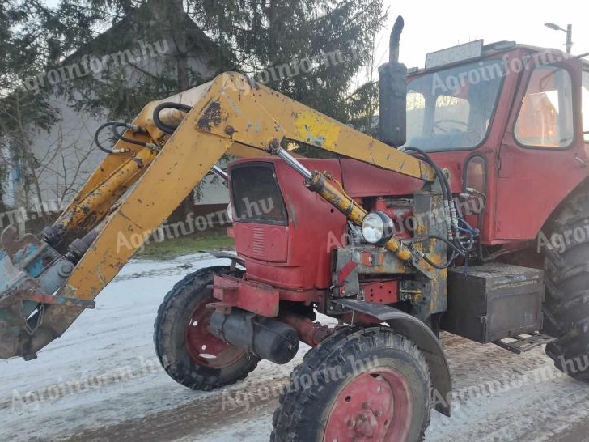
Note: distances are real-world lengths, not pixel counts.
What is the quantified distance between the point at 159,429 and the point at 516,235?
9.64 ft

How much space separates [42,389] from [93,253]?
6.76ft

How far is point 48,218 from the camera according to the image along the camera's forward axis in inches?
406

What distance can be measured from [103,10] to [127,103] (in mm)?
2590

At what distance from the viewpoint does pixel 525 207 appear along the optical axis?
11.3 feet

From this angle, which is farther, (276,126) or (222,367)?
(222,367)

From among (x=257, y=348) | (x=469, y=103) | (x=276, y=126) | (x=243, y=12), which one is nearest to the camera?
(x=276, y=126)

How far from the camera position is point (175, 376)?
355cm

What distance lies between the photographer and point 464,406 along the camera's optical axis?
331cm

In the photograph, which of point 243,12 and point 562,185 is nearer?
point 562,185

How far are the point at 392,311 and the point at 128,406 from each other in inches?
85.3

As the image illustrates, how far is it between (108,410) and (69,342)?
1.61 metres

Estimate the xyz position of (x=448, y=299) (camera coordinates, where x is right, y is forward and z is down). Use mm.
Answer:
(1098, 3224, 562)

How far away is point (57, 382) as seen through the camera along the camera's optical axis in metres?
3.74

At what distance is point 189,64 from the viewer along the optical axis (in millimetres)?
12450

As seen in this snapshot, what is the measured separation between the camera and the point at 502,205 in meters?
3.35

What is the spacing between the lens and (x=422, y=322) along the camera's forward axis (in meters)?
2.79

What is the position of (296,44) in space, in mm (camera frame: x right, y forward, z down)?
(51, 11109, -4279)

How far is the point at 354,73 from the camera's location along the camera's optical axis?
39.3ft

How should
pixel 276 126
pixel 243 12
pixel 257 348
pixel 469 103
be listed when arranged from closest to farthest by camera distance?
pixel 276 126 → pixel 257 348 → pixel 469 103 → pixel 243 12

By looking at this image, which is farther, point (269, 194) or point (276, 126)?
point (269, 194)

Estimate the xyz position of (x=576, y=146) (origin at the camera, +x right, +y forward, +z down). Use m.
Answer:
(2.23, 3.58, -0.59)

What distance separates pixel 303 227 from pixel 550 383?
8.39 feet
